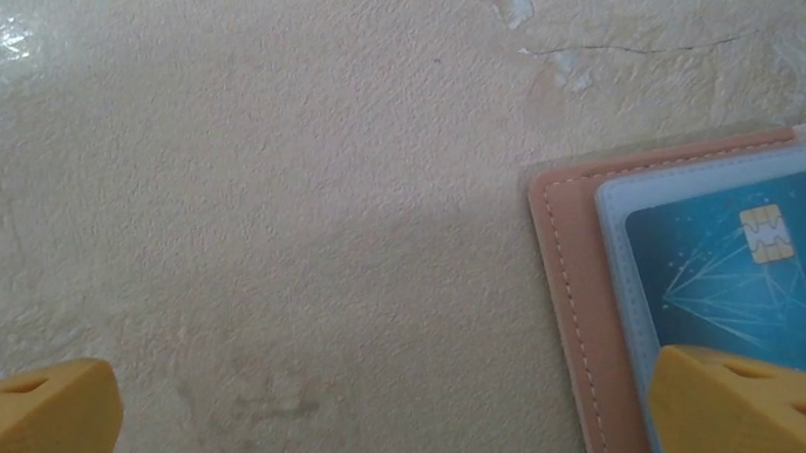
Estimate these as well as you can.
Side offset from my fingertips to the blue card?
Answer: Right 2.8 in.
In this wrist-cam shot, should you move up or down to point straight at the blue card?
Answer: Up.
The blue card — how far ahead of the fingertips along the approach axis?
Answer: 0.8 in.
